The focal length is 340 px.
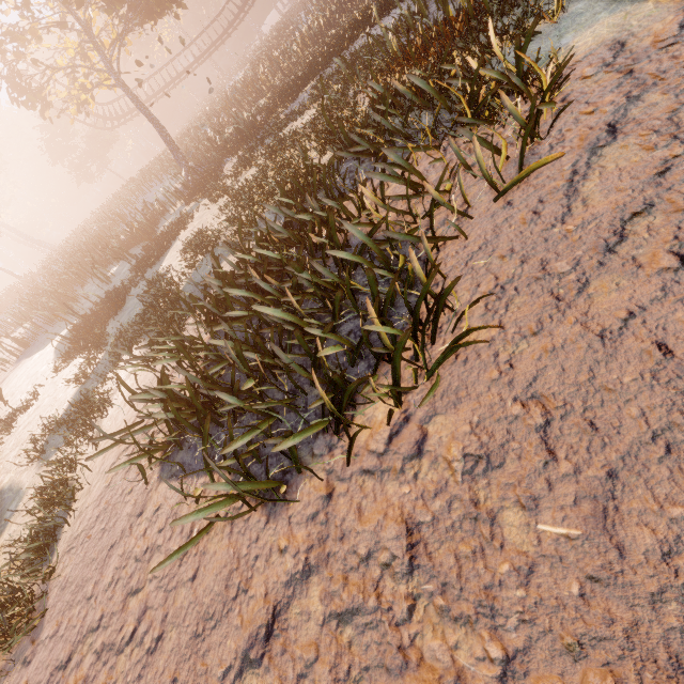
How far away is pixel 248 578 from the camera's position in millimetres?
2779

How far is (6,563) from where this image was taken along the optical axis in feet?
18.0

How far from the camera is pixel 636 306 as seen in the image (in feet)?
6.98

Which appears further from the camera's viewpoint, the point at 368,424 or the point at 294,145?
the point at 294,145

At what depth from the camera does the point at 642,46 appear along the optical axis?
363 centimetres

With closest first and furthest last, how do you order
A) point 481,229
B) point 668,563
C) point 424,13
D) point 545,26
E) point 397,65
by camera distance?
point 668,563 → point 481,229 → point 545,26 → point 397,65 → point 424,13

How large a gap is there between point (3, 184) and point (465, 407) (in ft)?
238

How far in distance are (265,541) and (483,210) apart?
3.76 meters

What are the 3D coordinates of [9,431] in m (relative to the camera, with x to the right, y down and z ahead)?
(-10.20, 2.73, 10.48)

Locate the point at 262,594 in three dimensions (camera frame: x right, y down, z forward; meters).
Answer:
(-0.61, 1.93, 2.62)

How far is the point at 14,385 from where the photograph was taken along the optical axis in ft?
45.0

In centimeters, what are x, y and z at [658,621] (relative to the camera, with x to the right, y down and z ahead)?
(129, 114, 139)

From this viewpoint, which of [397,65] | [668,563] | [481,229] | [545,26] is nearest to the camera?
[668,563]

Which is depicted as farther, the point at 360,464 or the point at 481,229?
the point at 481,229

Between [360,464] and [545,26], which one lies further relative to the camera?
[545,26]

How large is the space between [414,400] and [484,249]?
5.29ft

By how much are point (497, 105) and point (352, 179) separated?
8.92 ft

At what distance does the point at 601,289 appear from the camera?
232cm

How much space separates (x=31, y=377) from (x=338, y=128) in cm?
1439

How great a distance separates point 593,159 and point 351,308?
8.47 ft

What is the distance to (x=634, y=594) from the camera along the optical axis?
147cm

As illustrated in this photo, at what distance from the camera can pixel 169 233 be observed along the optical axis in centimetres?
1415

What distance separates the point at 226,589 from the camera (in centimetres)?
286
